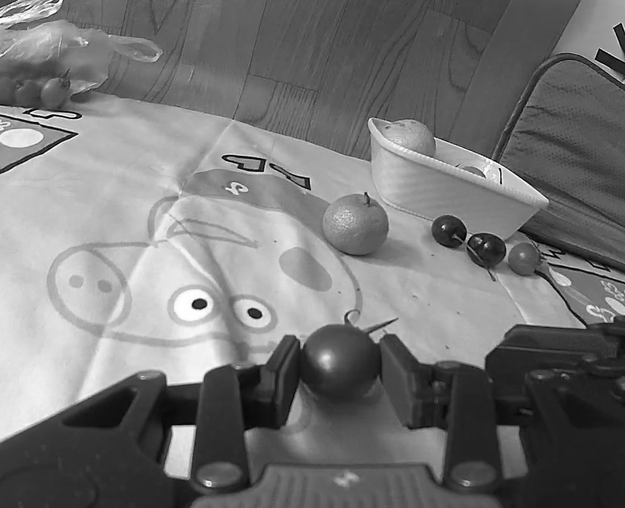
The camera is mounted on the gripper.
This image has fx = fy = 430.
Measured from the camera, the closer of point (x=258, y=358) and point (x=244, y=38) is point (x=258, y=358).
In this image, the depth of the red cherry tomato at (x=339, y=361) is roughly 145 mm.
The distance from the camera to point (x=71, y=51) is 350 mm.
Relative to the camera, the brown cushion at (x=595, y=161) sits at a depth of 508 mm.
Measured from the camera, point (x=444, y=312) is 246 mm away.
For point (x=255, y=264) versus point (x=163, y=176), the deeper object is point (x=163, y=176).
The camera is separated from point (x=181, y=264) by 206 mm.
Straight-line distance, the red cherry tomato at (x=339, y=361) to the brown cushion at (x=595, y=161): 562 mm.
